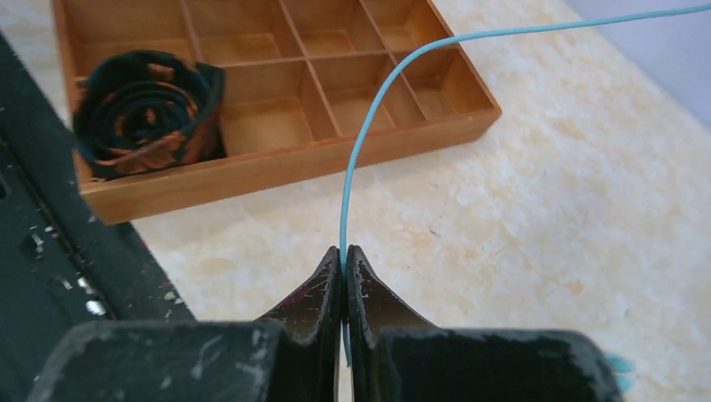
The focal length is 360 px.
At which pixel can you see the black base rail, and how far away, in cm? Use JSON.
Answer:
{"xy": [50, 276], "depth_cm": 22.6}

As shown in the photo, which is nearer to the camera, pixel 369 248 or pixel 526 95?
pixel 369 248

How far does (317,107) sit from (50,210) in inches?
8.09

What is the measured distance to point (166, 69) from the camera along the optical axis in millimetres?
247

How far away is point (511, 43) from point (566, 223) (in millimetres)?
268

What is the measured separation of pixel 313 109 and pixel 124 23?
17.3cm

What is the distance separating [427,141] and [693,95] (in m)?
0.493

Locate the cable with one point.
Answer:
(365, 127)

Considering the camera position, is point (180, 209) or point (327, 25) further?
point (327, 25)

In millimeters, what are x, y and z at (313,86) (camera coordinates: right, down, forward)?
(-36, -98, 304)

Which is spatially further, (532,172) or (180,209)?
(532,172)

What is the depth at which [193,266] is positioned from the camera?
10.04 inches

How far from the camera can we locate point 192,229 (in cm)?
26.6

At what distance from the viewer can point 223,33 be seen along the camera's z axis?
34.6 cm

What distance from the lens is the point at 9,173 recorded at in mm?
245

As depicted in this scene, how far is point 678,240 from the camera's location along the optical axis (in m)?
0.411

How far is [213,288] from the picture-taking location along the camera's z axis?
252 mm

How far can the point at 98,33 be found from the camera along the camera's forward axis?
29.8cm

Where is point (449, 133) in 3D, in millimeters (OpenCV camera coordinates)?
(89, -66, 343)
